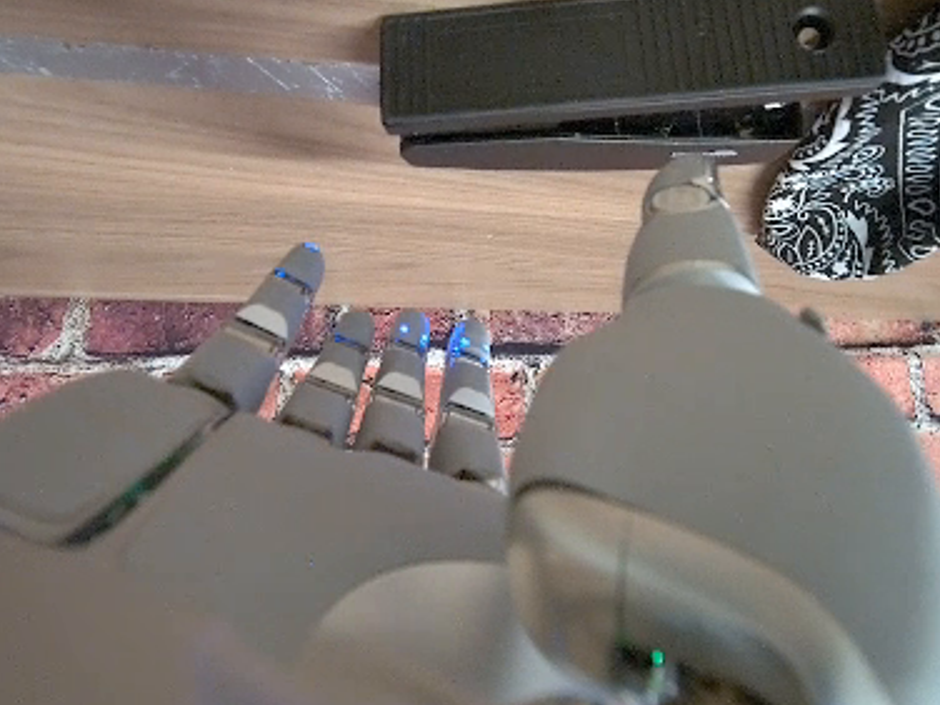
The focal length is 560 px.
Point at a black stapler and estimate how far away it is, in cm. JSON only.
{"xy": [628, 68], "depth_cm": 17.4}
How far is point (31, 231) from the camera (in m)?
0.319
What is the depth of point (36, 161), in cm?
25.7
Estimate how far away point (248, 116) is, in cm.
23.1
